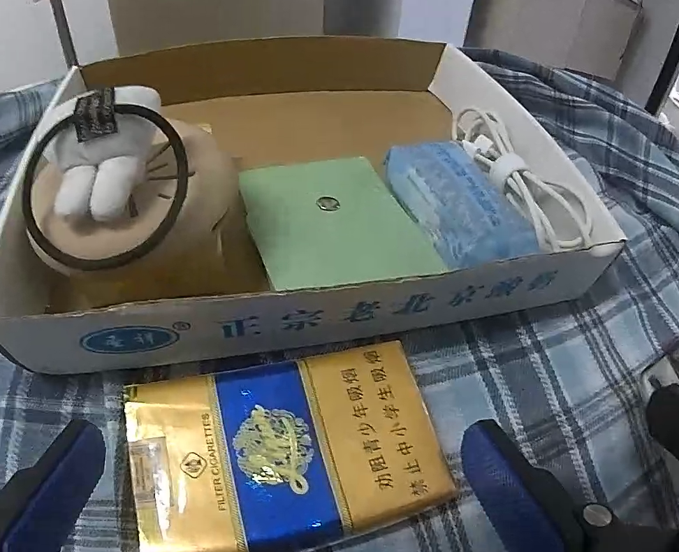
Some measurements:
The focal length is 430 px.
From the camera, how far is point (489, 450)? Report lengths in cm. Digits only. -> 9.4
The gold-and-blue cigarette pack at (288, 455) — depth? Report lengths in cm. Digits only. -> 10.4
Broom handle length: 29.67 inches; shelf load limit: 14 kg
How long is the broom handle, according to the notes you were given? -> 29.67 inches
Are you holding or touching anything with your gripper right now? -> No, the gripper is open and isn't holding anything.
Quick one: point (547, 99) or point (460, 481), which is farther out from the camera? -> point (547, 99)
Can you tell me whether point (244, 446) or the cardboard tray at (285, 326) is closer to the camera? -> point (244, 446)
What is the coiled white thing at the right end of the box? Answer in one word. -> Cable
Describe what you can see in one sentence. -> An open cardboard box holding a plush toy, a green square item, a blue packet and a coiled white cable sits on plaid fabric, with a gold and blue cigarette pack in front of it between the gripper's fingers.
